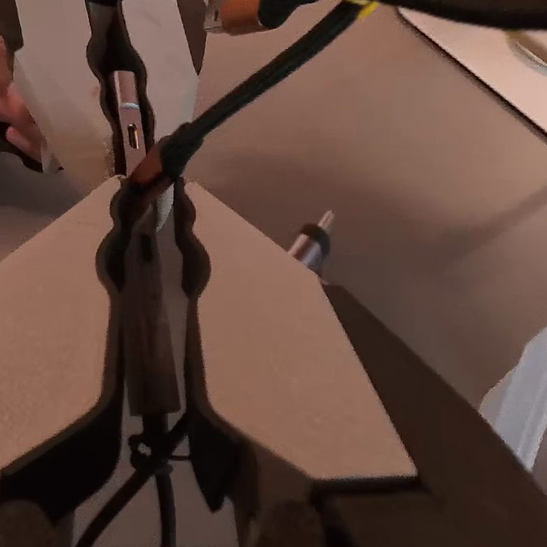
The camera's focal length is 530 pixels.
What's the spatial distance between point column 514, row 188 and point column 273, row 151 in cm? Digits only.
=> 15
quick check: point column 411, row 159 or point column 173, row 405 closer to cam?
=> point column 173, row 405
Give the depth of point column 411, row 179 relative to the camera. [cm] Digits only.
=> 37
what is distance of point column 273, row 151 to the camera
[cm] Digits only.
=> 36
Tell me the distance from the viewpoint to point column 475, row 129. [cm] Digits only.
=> 39
